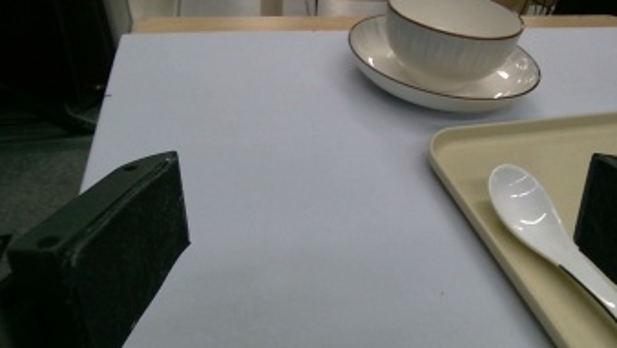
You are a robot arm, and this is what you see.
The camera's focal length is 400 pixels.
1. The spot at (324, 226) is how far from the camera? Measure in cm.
23.7
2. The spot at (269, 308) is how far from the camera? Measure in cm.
19.8
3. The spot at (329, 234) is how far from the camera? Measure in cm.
23.3
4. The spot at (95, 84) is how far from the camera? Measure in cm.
144.9
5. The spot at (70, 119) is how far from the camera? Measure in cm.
134.0
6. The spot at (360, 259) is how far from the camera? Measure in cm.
22.0
